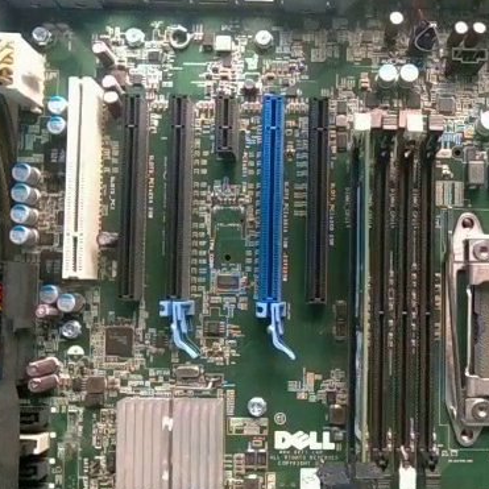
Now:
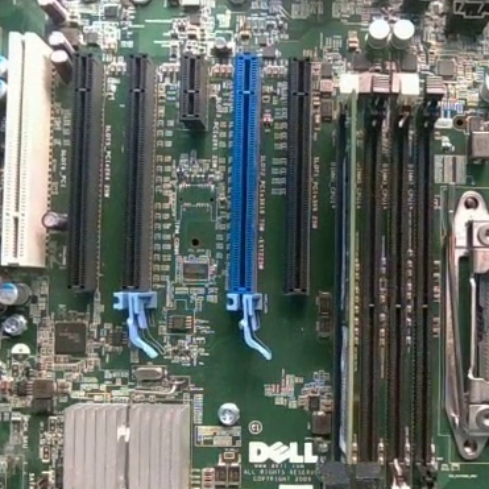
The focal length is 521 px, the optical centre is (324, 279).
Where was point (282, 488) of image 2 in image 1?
[303, 471]
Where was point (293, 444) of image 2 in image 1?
[313, 433]
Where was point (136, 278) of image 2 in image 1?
[178, 289]
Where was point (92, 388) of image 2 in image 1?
[138, 384]
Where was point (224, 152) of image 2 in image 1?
[253, 178]
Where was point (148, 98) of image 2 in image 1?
[187, 132]
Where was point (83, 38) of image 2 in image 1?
[129, 79]
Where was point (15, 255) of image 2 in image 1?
[74, 269]
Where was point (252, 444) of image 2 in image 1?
[277, 433]
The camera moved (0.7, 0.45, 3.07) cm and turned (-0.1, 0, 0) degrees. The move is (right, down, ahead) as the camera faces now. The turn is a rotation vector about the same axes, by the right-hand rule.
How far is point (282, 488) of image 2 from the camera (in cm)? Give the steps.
Same point in image 1: (303, 471)
Lens distortion: small
Without the rotation = (303, 471) rotated by (0.1, 0, 0) degrees = (303, 470)
Parallax in x = 303 − 282 = 21 px
Pixels from centre = 303 − 324 = -21 px
Depth = (focal length × move right − pixels from centre × move ahead) ÷ parallax = (521 × 0.7 − (-21) × 3.07) ÷ 21 = (364.7 − (-64.47)) ÷ 21 = 429.17 ÷ 21 = 20.4 cm
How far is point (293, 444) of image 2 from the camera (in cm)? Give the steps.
Same point in image 1: (313, 433)
Lens distortion: small
Without the rotation = (313, 433) rotated by (0.1, 0, 0) degrees = (313, 432)
Parallax in x = 313 − 293 = 20 px
Pixels from centre = 313 − 324 = -11 px
Depth = (focal length × move right − pixels from centre × move ahead) ÷ parallax = (521 × 0.7 − (-11) × 3.07) ÷ 20 = (364.7 − (-33.77)) ÷ 20 = 398.47 ÷ 20 = 19.9 cm
